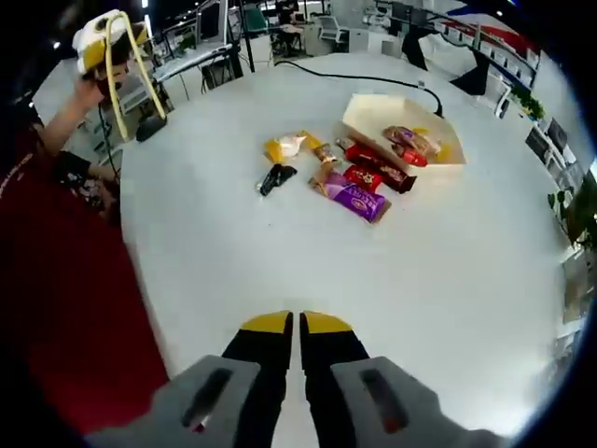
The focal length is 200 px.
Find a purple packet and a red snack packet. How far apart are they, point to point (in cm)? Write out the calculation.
Purple packet: at (369, 205), depth ≈ 18.8 cm
Red snack packet: at (367, 179), depth ≈ 20.8 cm
Offset in the image plane ≈ 3.2 cm
Depth offset = 20.8 − 18.8 = 2.0 cm
Straight-line distance = √(offset in the image plane² + depth offset²) = √(3.2² + 2.0²) = 3.8 cm
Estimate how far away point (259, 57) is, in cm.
128.8
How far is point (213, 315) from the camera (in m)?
0.158
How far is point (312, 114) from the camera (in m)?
0.308
